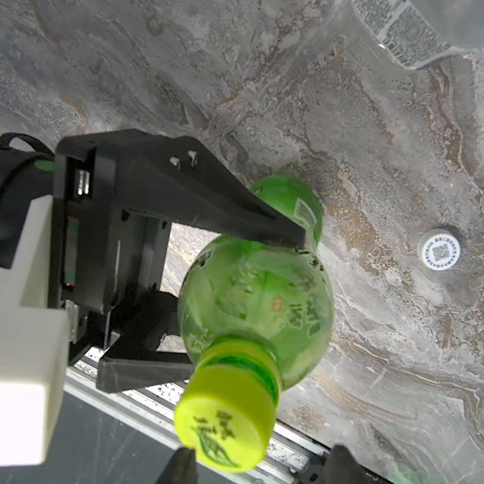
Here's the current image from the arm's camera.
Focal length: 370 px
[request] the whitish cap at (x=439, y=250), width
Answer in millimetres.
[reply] 33mm.
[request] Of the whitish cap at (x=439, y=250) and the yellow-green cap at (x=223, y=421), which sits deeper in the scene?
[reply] The whitish cap.
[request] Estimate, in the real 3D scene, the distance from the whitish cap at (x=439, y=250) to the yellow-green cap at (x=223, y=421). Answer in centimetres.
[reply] 26cm.
